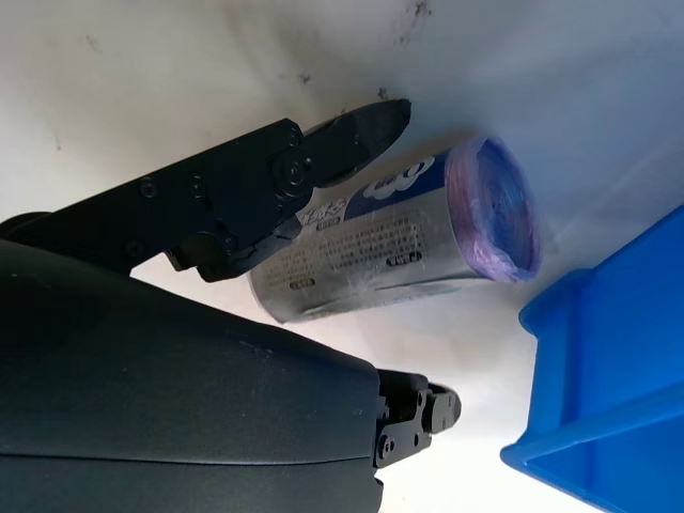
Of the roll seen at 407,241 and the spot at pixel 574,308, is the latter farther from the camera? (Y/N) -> Y
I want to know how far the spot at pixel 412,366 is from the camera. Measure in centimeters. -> 23.9 centimeters
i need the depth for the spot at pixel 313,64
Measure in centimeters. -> 16.2 centimeters
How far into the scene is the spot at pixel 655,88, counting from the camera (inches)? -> 5.3 inches
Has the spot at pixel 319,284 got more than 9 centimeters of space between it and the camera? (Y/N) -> Y
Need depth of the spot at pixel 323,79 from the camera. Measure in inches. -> 6.5 inches
